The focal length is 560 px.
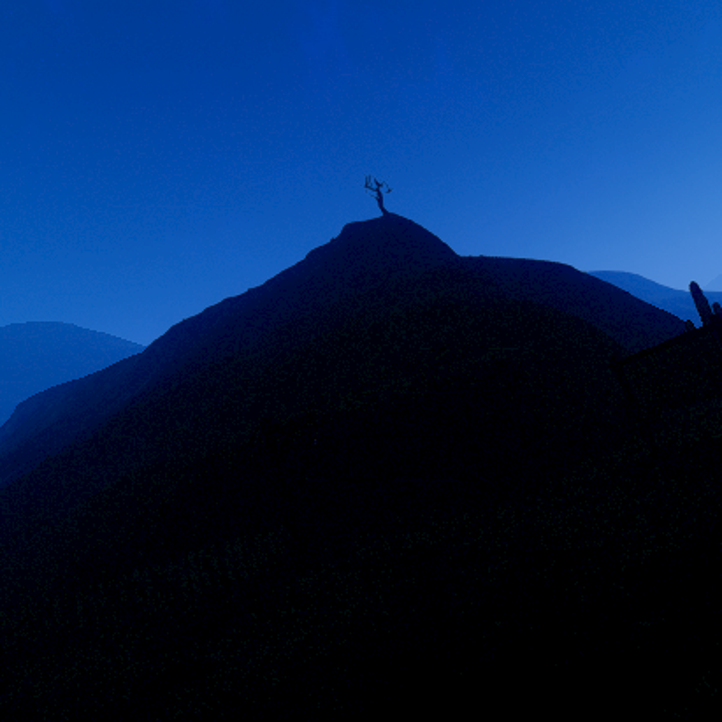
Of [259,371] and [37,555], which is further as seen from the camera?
[259,371]

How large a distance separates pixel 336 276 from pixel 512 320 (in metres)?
24.6

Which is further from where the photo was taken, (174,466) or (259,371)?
(259,371)

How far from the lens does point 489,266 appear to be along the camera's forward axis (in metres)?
34.2

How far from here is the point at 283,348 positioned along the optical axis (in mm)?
29852

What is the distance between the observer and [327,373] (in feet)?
66.7

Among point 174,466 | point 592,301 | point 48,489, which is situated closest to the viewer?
point 174,466

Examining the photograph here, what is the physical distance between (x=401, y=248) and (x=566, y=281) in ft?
40.2

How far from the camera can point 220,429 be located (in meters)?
22.4

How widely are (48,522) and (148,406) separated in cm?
721

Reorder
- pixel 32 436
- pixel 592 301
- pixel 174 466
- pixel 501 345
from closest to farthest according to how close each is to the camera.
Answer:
pixel 174 466 < pixel 501 345 < pixel 592 301 < pixel 32 436

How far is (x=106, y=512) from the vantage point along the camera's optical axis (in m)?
17.8

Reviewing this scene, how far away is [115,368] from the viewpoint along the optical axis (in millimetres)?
62757

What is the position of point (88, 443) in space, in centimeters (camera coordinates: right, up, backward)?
(-1313, -386, -2948)

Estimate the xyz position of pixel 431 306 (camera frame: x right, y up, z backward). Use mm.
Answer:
(2709, 2110, -21169)

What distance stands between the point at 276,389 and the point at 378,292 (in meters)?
10.4

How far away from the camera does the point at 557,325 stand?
1863 centimetres

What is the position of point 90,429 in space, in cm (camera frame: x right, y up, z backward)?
(-1695, -413, -3816)

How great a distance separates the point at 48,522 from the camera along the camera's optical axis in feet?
76.4

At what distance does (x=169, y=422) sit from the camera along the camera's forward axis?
26.4 metres

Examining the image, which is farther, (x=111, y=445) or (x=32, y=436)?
(x=32, y=436)

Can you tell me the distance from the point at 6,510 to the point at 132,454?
237 inches

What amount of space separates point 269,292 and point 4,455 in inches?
948
